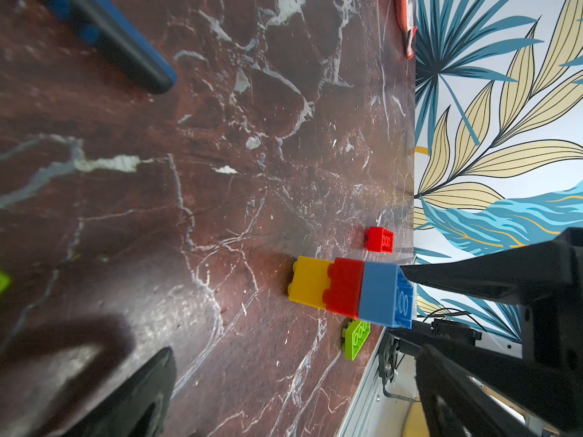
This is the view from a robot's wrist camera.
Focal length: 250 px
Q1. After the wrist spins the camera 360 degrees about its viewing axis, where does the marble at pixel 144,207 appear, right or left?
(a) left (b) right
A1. a

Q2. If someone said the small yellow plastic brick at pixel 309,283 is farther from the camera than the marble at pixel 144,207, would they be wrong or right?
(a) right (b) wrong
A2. a

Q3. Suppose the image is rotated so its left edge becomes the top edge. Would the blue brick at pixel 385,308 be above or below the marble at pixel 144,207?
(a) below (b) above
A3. a

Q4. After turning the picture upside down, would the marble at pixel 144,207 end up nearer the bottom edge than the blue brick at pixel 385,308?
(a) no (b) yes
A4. b

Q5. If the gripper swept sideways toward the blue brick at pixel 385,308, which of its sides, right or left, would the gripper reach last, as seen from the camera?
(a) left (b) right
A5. b

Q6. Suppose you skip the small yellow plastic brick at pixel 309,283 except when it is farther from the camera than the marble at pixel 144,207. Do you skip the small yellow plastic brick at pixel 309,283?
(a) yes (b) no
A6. b

